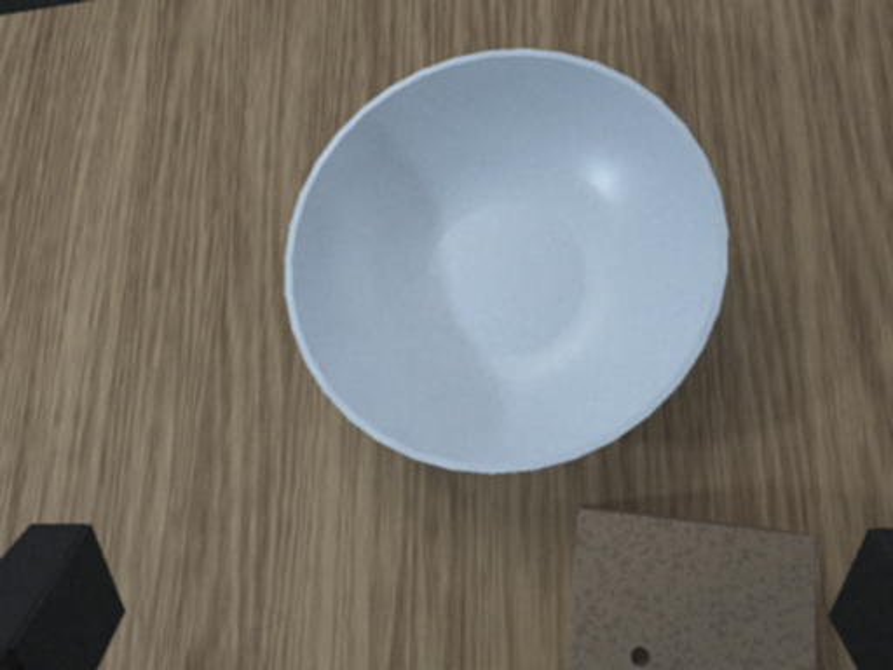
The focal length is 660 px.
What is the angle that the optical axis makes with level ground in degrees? 72 degrees.
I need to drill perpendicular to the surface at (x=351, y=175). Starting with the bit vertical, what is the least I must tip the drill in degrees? 58 degrees.
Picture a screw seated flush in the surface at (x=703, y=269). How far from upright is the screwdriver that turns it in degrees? 64 degrees.
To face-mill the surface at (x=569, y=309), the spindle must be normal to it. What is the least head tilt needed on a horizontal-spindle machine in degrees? 89 degrees.
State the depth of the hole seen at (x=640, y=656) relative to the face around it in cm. 0.5 cm.
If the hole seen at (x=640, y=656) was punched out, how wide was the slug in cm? 0.6 cm.
